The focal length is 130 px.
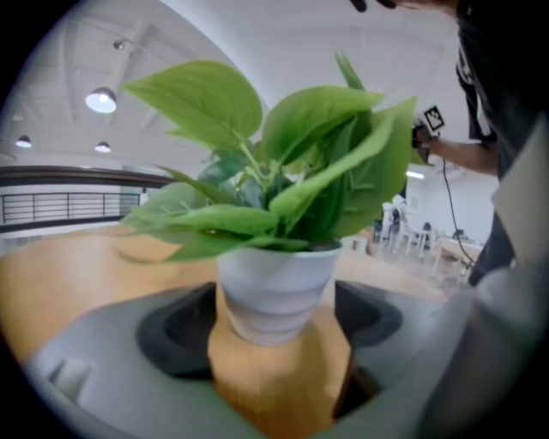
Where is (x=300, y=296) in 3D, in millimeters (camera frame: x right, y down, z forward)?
(16, 48, 73)

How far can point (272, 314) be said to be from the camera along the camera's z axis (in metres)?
0.075

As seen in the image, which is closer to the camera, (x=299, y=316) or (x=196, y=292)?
(x=196, y=292)

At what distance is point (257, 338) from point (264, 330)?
0.059 ft

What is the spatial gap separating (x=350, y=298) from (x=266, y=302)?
50mm

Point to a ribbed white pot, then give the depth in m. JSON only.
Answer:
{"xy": [274, 291], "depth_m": 0.068}

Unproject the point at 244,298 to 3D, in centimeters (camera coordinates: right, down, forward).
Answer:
(-2.0, 5.2, 7.5)

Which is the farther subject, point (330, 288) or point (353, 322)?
point (330, 288)

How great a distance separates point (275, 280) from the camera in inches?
2.60

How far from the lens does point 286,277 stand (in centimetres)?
6.5

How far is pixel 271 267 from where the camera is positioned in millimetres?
64

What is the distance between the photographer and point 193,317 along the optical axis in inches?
1.85

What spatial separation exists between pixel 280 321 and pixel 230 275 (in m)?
0.051

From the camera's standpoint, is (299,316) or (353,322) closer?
(353,322)

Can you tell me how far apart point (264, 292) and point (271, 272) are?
0.66 inches

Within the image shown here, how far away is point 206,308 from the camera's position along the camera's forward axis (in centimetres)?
6.0

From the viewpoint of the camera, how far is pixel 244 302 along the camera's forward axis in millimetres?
76

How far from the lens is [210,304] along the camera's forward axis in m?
0.065
